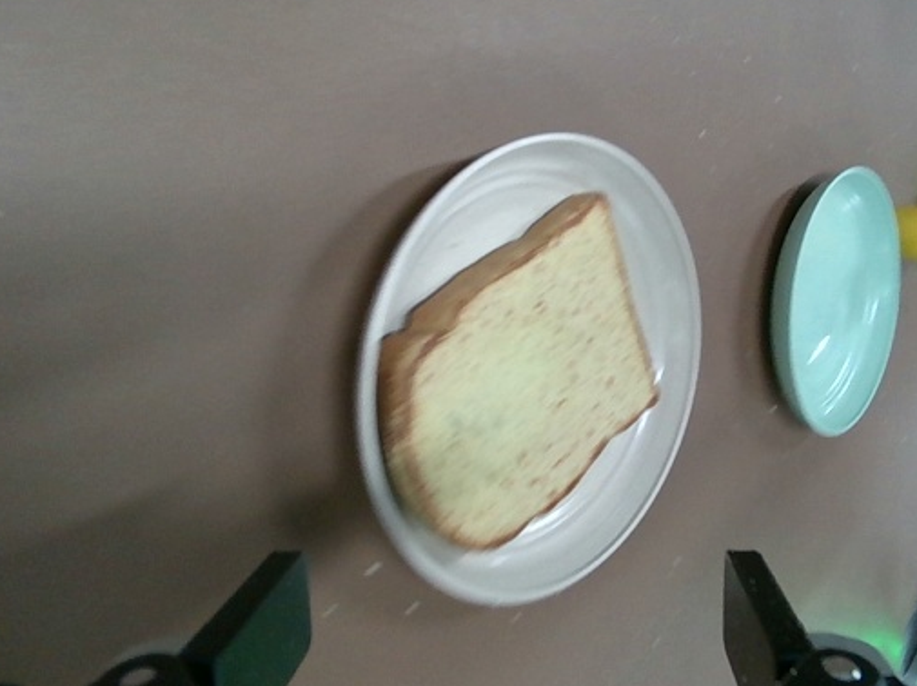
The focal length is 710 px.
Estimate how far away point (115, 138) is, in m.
0.198
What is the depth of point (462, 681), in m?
0.312
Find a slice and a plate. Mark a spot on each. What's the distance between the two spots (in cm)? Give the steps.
Slice: at (514, 372), depth ≈ 28.7 cm
Plate: at (494, 200), depth ≈ 28.9 cm
Difference in the image plane ≈ 7.1 cm
Depth difference = 28.9 - 28.7 = 0.2 cm
Straight-line distance = sqrt(difference in the image plane^2 + depth difference^2) = sqrt(7.1^2 + 0.2^2) = 7.1 cm
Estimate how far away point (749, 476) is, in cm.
49.2
